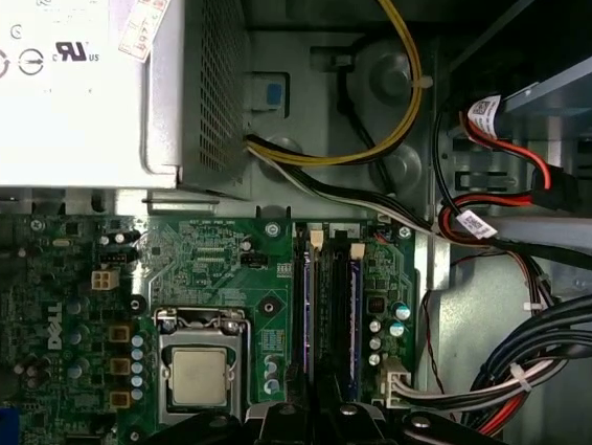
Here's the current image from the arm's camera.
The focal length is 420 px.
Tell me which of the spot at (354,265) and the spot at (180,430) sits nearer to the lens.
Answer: The spot at (180,430).
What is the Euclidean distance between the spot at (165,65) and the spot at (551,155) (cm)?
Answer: ~22.7 cm.
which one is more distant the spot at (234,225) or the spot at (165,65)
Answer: The spot at (234,225).
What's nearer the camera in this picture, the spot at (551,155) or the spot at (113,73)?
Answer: The spot at (113,73).
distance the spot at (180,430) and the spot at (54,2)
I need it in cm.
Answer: ~9.9 cm.
